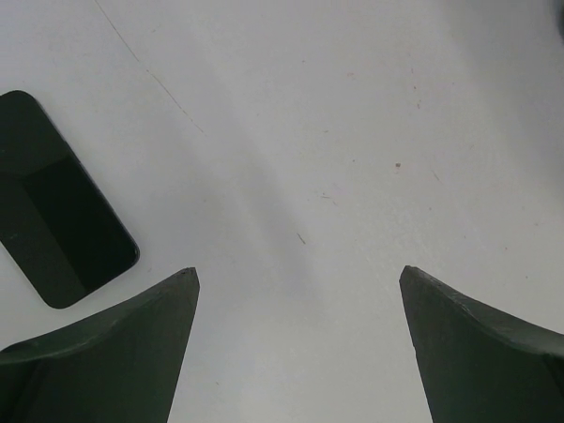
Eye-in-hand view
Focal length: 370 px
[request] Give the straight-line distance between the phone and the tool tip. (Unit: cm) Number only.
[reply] 19.8
